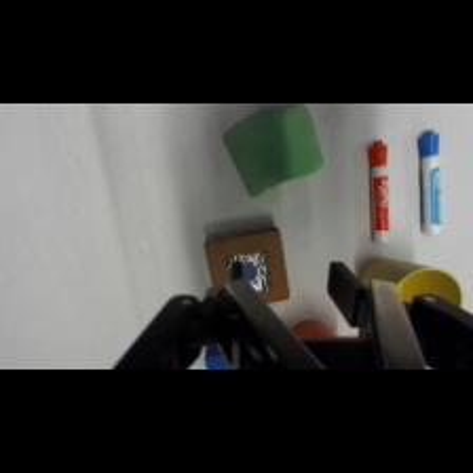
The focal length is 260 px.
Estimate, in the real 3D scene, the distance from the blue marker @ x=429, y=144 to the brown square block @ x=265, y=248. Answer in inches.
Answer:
9.4 inches
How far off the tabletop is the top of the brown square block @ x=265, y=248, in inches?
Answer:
1.6 inches
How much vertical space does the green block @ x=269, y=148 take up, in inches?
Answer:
1.1 inches
